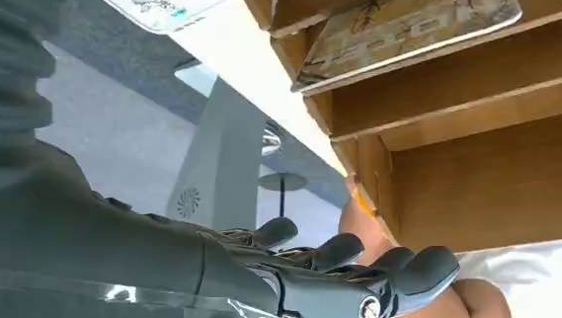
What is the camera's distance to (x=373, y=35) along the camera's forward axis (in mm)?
110

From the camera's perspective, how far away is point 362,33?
0.379 feet

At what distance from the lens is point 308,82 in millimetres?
105

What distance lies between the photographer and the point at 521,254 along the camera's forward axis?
2.160ft

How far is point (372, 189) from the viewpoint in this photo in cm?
20.8

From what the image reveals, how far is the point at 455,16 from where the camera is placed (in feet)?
0.31

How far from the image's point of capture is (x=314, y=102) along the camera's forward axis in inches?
6.77
